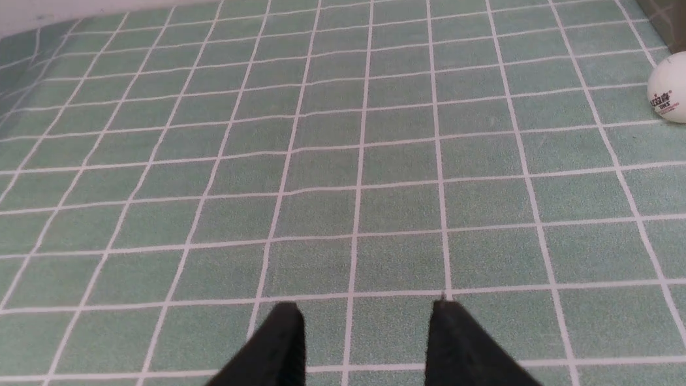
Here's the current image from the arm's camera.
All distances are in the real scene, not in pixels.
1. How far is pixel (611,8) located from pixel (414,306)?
Approx. 32.0 cm
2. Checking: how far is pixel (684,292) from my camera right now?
Approx. 26.8 cm
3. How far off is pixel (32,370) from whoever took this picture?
Approx. 28.0 cm
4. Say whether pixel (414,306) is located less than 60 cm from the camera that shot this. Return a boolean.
True
